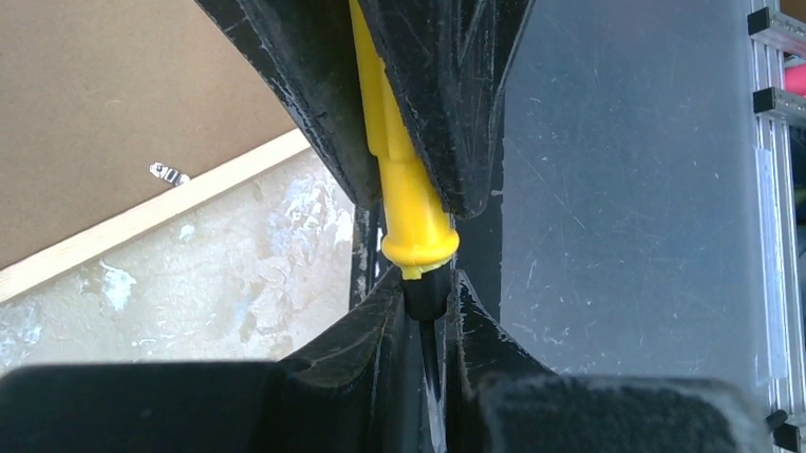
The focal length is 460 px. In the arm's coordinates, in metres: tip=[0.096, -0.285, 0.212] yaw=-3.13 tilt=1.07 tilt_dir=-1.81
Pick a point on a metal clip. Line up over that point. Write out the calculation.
Metal clip: at (167, 172)
Spot straight below the gripper: (325, 280)
Error right in the image ≈ -0.103 m
Error up in the image ≈ 0.066 m
Image right, in the arm's axes = (cos(yaw), sin(yaw)) = (cos(-3.13), sin(-3.13)) = (-1.000, -0.012)
Image up, in the arm's axes = (-sin(yaw), cos(yaw)) = (0.012, -1.000)
Move = error right × image right + error up × image up = -0.103 × (-1.000, -0.012) + 0.066 × (0.012, -1.000) = (0.104, -0.065) m
New position = tip + move = (0.096, -0.285) + (0.104, -0.065) = (0.200, -0.350) m
Distance to move = √(0.104² + (-0.065)²) = 0.123 m
Lined up before the move (within 0.02 m)? 0.123 ≥ 0.02, so no
